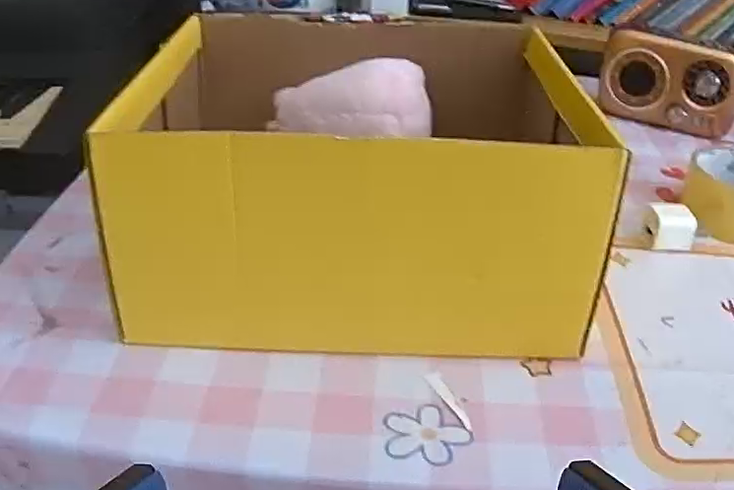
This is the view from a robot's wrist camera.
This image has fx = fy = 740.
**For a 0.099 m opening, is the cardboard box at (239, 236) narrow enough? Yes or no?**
no

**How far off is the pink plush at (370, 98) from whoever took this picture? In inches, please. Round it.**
The pink plush at (370, 98) sits about 17 in away.

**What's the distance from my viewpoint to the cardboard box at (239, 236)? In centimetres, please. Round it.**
Estimated at 32 cm.

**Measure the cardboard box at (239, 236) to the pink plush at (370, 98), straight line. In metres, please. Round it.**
Straight line: 0.15 m.

